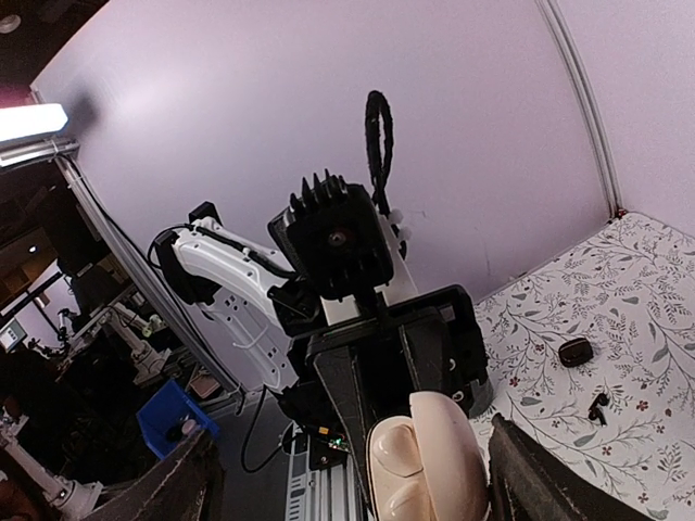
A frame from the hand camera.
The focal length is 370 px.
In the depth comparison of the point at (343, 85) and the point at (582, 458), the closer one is the point at (582, 458).
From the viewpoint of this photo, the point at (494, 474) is 86 millimetres away.
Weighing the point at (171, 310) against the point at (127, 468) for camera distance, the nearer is the point at (171, 310).
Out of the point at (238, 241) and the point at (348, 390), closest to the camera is the point at (348, 390).
